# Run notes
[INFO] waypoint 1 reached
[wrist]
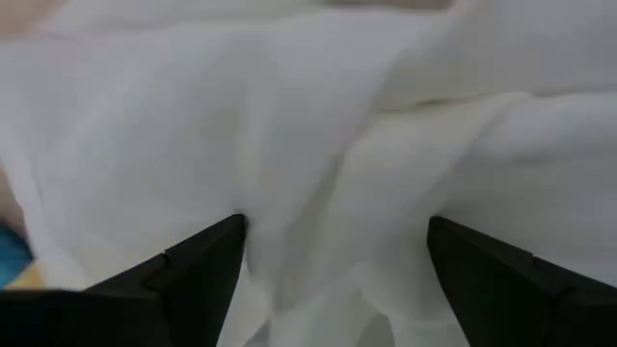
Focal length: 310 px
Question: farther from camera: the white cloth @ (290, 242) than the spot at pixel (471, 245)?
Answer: yes

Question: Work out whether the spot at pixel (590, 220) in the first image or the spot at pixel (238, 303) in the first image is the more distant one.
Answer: the spot at pixel (238, 303) in the first image

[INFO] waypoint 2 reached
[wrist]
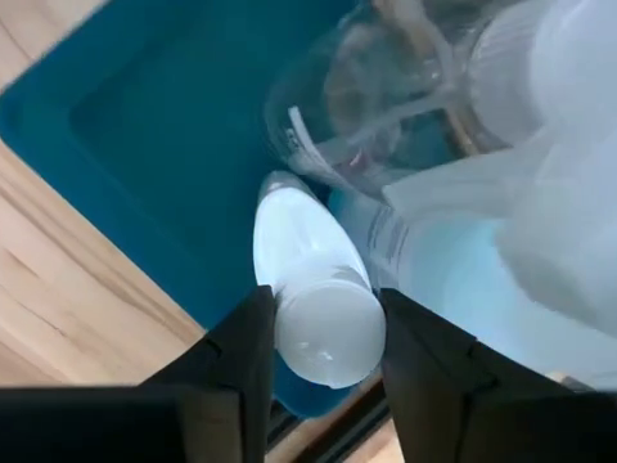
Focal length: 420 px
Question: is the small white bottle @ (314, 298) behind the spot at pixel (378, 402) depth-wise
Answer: no

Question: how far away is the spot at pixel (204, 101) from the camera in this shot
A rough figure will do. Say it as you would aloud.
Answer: twenty-seven centimetres

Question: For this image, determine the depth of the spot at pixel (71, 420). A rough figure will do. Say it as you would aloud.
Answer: three centimetres

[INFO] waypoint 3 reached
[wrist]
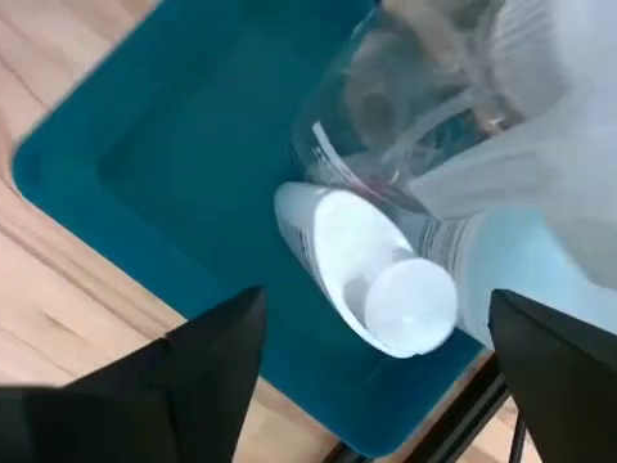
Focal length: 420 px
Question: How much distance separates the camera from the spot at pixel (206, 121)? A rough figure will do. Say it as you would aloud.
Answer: twenty-seven centimetres

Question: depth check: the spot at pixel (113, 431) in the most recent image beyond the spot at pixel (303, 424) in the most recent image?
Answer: no

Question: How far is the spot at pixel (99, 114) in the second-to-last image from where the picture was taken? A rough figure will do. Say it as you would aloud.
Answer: twenty-six centimetres

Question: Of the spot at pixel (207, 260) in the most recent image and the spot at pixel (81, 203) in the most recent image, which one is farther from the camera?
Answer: the spot at pixel (207, 260) in the most recent image

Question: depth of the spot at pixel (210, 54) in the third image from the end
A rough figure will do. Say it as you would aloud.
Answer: ten centimetres

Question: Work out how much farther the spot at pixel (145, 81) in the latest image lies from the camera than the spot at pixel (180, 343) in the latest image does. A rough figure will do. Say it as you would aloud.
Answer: seventeen centimetres

